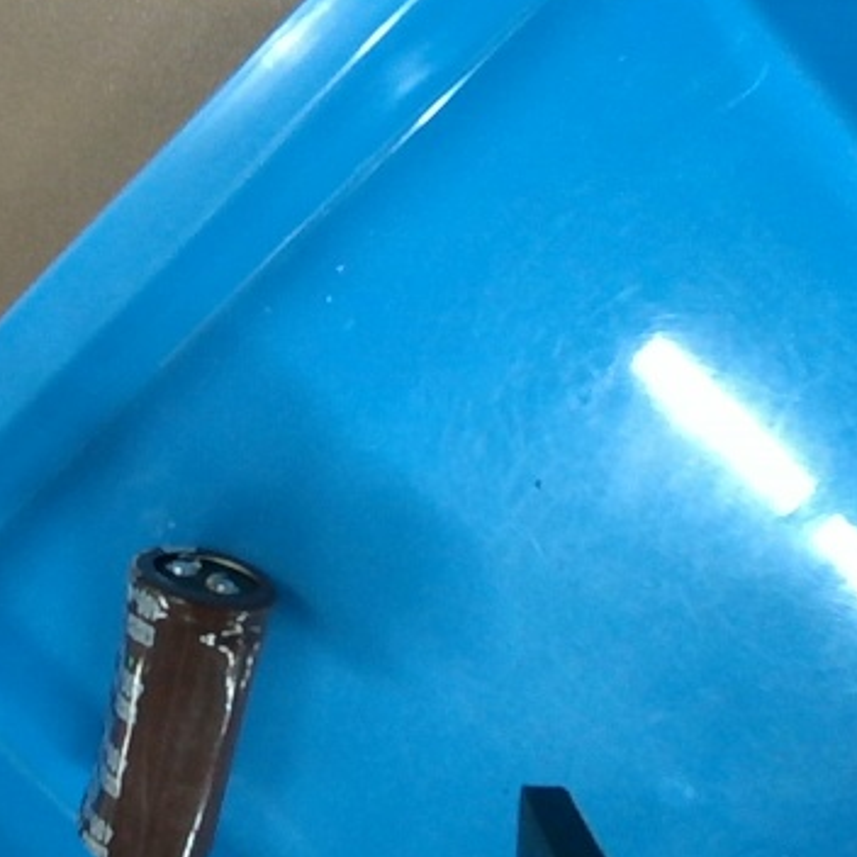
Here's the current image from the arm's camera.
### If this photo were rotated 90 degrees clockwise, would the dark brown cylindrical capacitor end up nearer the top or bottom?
top

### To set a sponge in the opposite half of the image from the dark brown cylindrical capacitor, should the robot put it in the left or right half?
right

